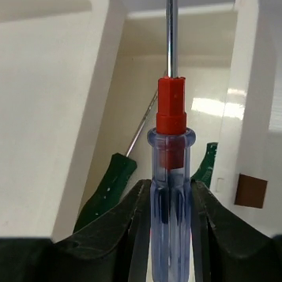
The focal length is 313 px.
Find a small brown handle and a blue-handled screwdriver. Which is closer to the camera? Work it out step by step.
Small brown handle: at (251, 190), depth ≈ 20.5 cm
Blue-handled screwdriver: at (171, 125), depth ≈ 12.5 cm
Comparison: 12.5 < 20.5
Closer: blue-handled screwdriver
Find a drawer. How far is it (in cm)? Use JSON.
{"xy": [248, 74], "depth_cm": 18.7}
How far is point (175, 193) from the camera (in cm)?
13.2
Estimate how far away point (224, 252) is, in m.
0.063
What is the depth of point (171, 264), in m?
0.138
